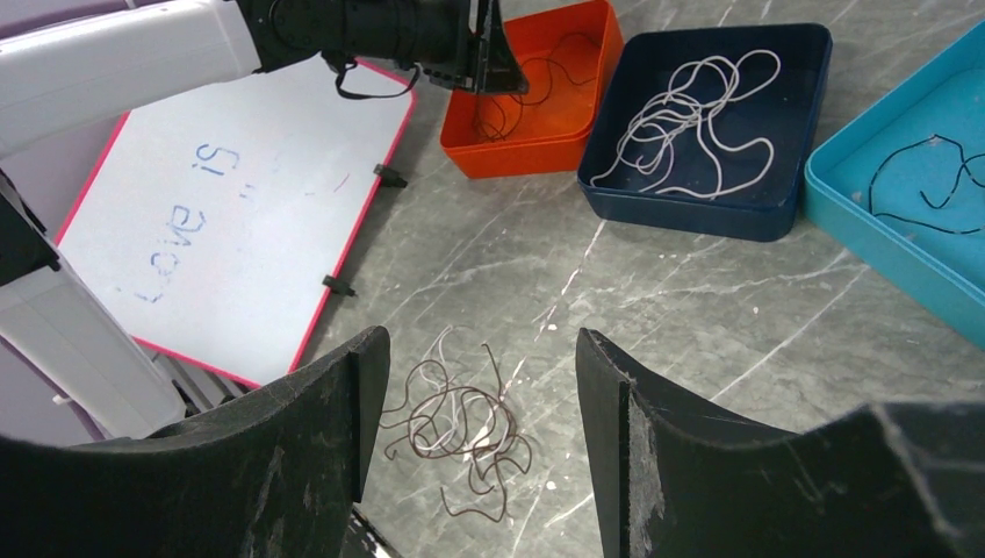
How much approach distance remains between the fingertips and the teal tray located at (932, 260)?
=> 13.7 centimeters
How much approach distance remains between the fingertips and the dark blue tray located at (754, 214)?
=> 21.1 centimeters
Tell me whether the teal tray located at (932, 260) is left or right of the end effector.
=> Right
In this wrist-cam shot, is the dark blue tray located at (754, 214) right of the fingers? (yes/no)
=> Yes
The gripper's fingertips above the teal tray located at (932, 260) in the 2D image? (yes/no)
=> No
